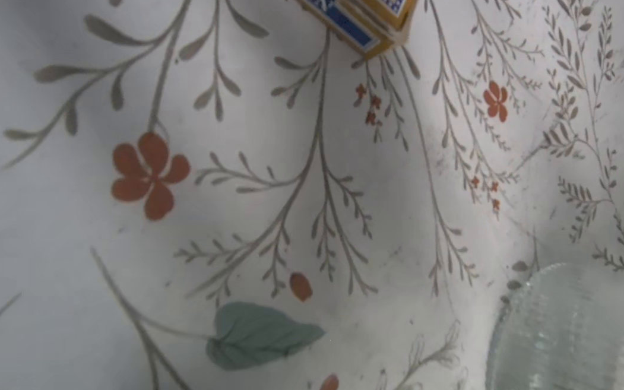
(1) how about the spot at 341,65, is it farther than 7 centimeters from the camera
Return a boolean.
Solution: True
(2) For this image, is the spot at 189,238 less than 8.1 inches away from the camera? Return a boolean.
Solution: True
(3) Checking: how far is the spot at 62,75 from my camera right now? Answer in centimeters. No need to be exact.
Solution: Around 10 centimeters.
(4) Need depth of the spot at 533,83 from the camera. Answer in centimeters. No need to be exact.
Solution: Estimated at 16 centimeters.
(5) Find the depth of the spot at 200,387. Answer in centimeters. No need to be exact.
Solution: That's 11 centimeters.
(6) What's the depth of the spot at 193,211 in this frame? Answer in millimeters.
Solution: 109 millimeters, roughly.
